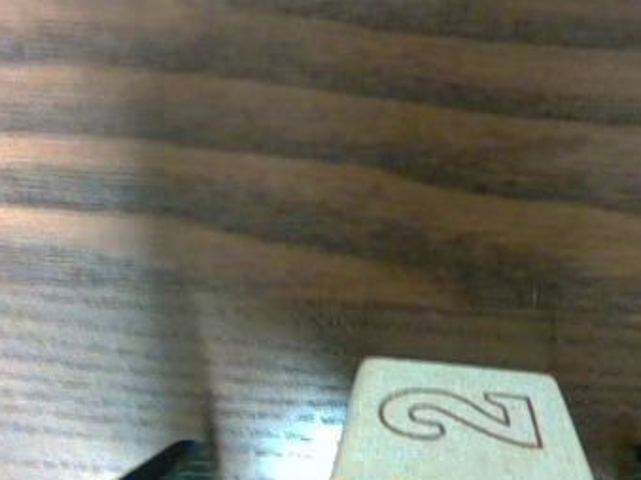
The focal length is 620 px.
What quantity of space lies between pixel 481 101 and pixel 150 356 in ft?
0.205

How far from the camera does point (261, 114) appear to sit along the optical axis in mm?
86

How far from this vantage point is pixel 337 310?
9.1cm

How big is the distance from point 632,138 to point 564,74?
1.3 cm

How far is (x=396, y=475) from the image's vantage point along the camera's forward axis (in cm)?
6.2

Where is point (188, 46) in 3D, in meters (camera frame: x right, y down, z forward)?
(-0.017, -0.026, 0.086)

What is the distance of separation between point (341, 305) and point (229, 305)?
0.017 m

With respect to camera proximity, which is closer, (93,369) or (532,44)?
(532,44)

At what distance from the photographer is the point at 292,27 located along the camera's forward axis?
8.3 centimetres

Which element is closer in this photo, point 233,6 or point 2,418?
point 233,6

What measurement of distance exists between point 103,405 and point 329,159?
0.054 meters

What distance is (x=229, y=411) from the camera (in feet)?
0.324

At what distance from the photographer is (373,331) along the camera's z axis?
0.091 metres

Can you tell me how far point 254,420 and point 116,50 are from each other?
0.057 metres

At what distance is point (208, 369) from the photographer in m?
0.098

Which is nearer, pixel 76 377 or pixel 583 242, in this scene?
pixel 583 242

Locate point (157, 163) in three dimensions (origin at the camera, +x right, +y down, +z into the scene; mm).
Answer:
(-22, -11, 91)

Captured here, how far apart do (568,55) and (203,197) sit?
0.054m

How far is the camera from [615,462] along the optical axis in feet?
0.290

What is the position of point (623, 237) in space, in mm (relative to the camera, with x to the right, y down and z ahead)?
(42, 0, 80)

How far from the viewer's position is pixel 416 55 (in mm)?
80
